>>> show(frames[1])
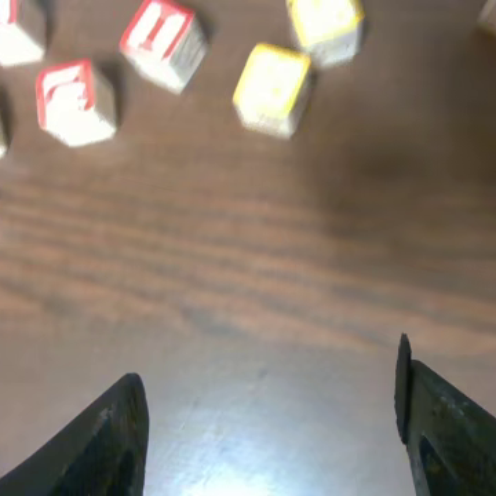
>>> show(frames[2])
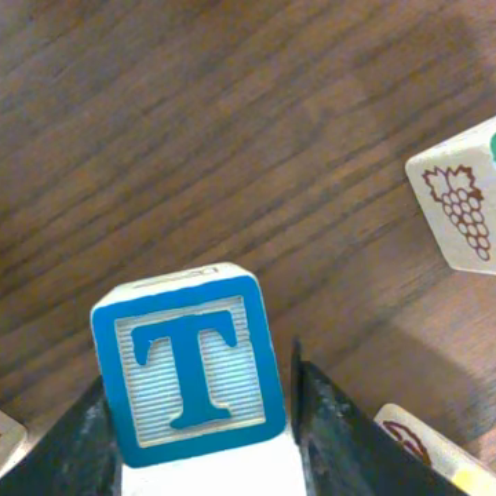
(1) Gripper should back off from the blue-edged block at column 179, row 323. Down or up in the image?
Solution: down
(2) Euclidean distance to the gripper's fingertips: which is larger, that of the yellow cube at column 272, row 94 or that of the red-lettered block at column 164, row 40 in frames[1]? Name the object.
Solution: the red-lettered block
